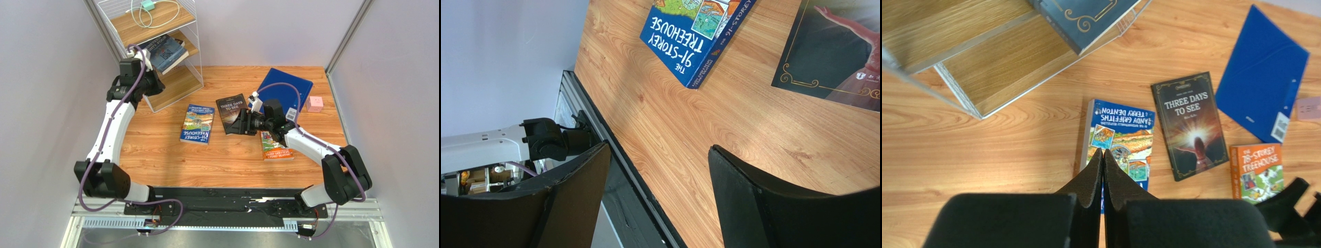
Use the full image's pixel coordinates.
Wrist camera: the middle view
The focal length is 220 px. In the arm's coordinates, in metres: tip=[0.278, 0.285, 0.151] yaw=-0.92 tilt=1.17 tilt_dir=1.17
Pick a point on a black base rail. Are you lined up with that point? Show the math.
Black base rail: at (621, 171)
Spot straight below the gripper: (754, 142)
Gap right in the picture ≈ -0.279 m
Gap up in the picture ≈ -0.066 m
Picture right, in the arm's axes = (cos(yaw), sin(yaw)) = (cos(-0.92), sin(-0.92)) = (0.606, -0.796)
Picture up, in the arm's axes = (-sin(yaw), cos(yaw)) = (0.796, 0.606)
Move = gap right · picture right + gap up · picture up = -0.279 · (0.606, -0.796) + (-0.066) · (0.796, 0.606) = (-0.222, 0.182) m
New position = tip + move = (0.278, 0.285) + (-0.222, 0.182) = (0.056, 0.467) m
Distance to move = √((-0.222)² + 0.182²) = 0.287 m
Lined up (within 0.02 m)? 0.287 ≥ 0.02, so no
